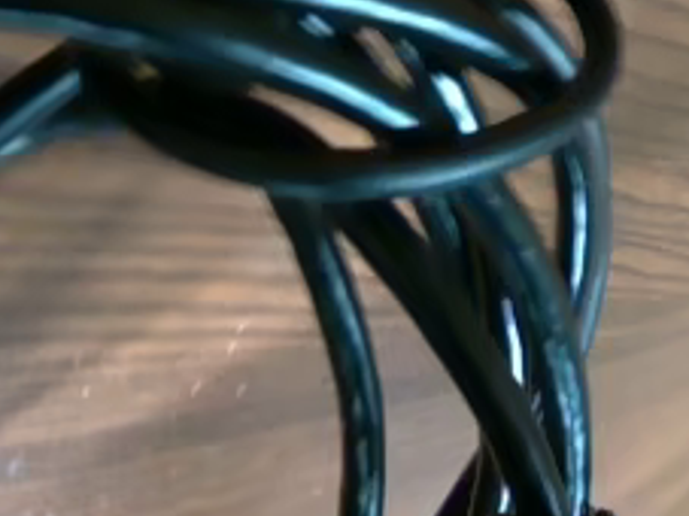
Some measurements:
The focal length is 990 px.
Could you estimate how far the point at (141, 499) is from the camera? 20.6 centimeters
Could you estimate how far the point at (399, 19) is from the camera? 8.2 centimeters
Could you estimate how far the point at (268, 141) is from the camera? 8.3 centimeters
Could you estimate how far the point at (262, 514) is from the camera? 25.4 centimeters
Could you estimate how far the point at (177, 347) is from the camera? 17.2 centimeters
Could you estimate how far the point at (223, 40) is from the camera? 7.7 centimeters
How far is the point at (177, 4) from me, looking through this camera? 7.6 centimeters
